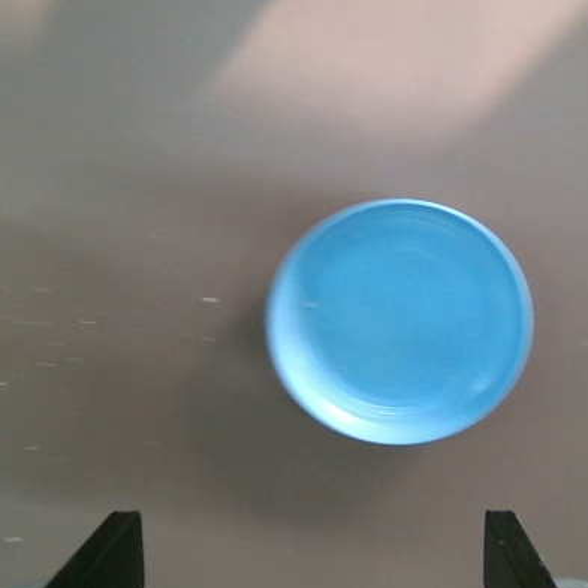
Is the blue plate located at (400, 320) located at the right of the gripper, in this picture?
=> yes
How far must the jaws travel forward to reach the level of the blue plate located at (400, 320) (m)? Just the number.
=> 0.303
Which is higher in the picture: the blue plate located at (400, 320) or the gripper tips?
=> the blue plate located at (400, 320)
